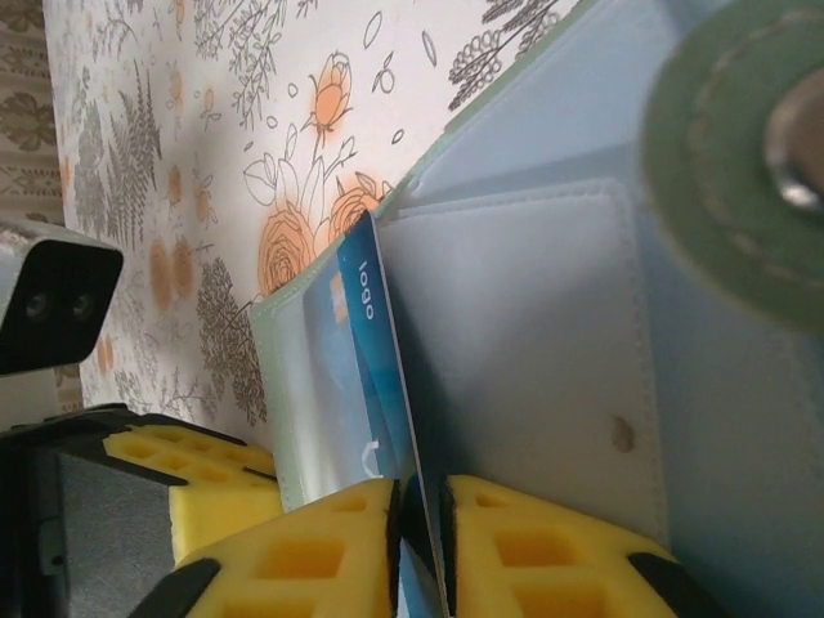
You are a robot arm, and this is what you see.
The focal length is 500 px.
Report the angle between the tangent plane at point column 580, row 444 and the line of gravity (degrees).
About 89 deg.
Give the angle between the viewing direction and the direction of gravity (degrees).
About 50 deg.
